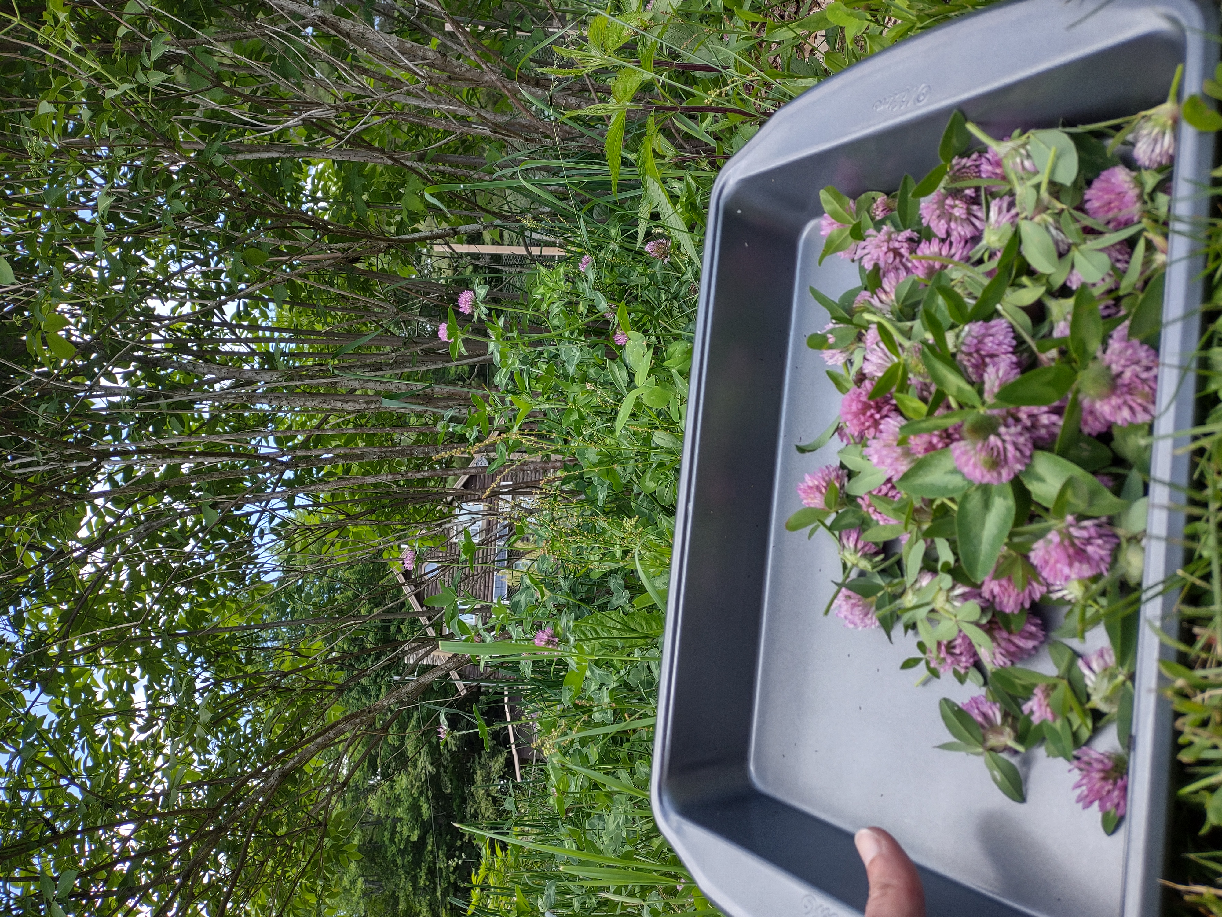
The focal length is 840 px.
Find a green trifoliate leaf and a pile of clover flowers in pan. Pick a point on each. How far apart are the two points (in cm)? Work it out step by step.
Green trifoliate leaf: at (984, 526), depth ≈ 29.2 cm
Pile of clover flowers in pan: at (1002, 431), depth ≈ 28.8 cm
Offset in the image plane ≈ 3.3 cm
Depth offset = 29.2 - 28.8 = 0.4 cm
Total distance = √(offset in the image plane² + depth offset²) = √(3.3² + 0.4²) = 3.3 cm
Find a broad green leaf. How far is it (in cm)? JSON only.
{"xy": [1056, 476], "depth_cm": 28.2}
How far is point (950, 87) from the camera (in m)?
0.329
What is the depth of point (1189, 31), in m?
0.263
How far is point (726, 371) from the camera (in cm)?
43.5
